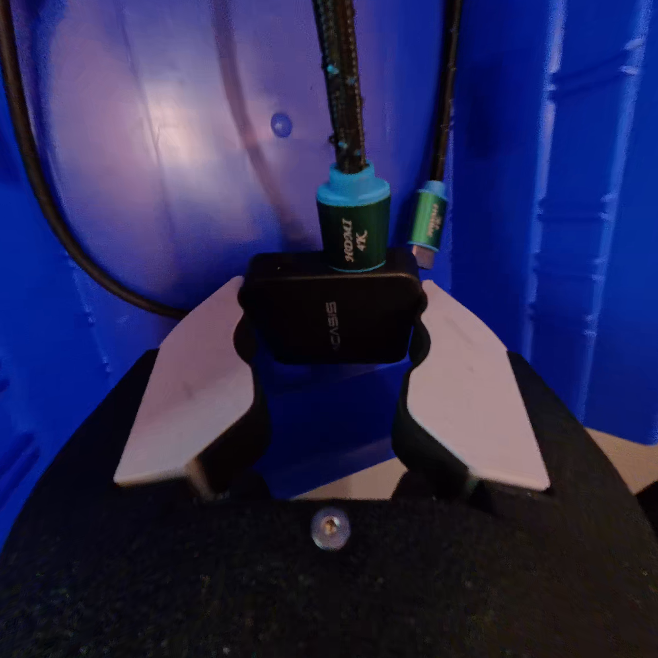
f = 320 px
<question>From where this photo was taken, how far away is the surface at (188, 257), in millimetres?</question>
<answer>139 mm.</answer>
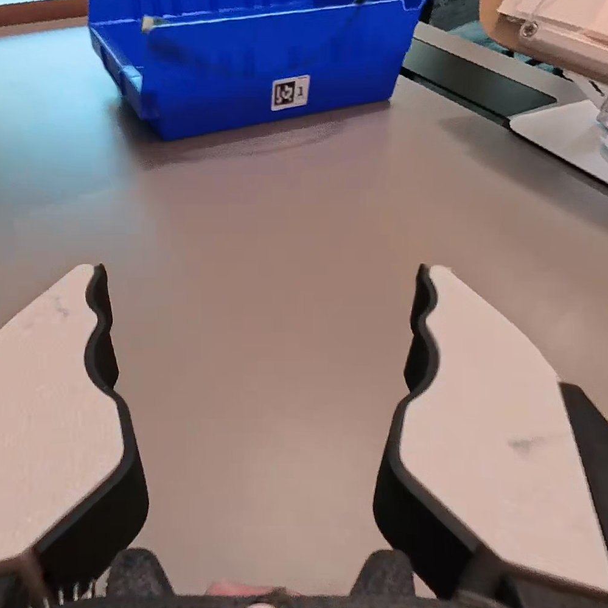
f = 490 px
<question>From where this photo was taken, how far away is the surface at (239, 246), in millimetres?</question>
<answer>353 mm.</answer>
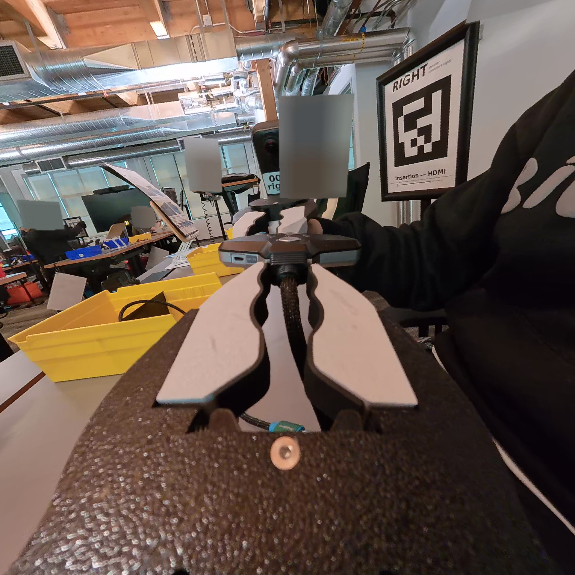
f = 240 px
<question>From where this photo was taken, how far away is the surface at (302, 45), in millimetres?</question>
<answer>2744 mm.</answer>
